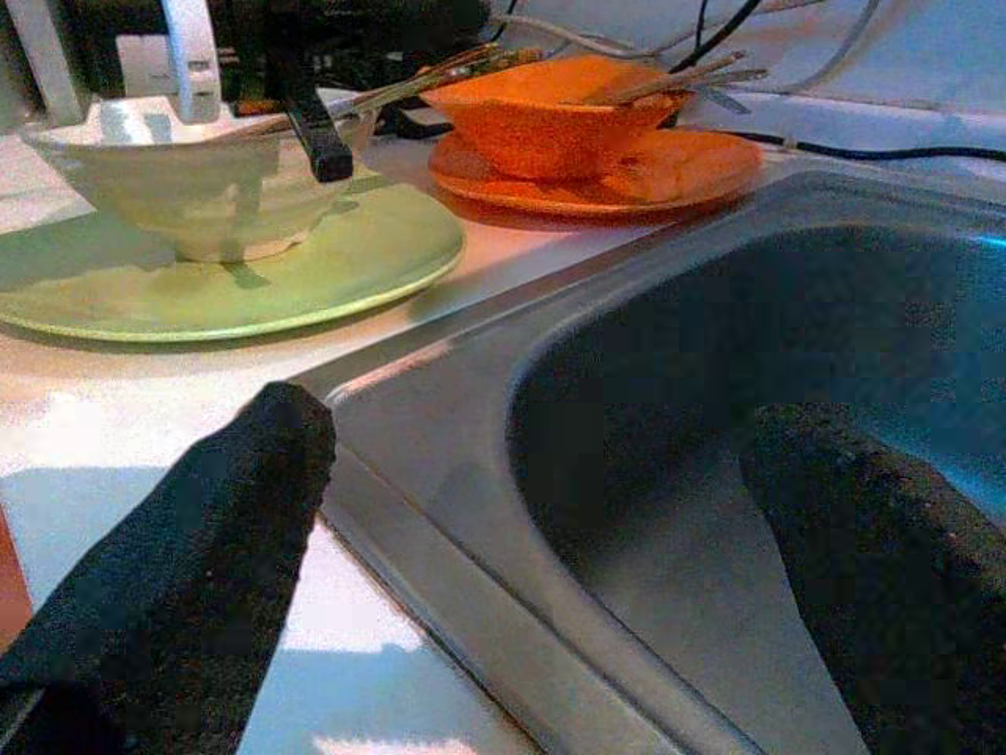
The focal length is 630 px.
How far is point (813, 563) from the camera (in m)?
0.084
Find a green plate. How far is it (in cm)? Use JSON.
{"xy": [88, 276], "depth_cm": 29.8}
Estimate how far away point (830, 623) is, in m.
0.080
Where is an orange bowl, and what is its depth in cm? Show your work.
Location: (519, 117)
Edge pixels: (458, 132), (682, 104)
Span in pixels = sqrt((682 - 458)^2 + (132 - 104)^2) = 226 px
True span ≈ 13.7 cm
Depth = focal length * true span / span in pixels = 630 * 13.7 / 226 = 38.2 cm
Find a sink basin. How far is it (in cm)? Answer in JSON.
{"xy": [623, 346], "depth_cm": 29.9}
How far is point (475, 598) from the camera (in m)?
0.148
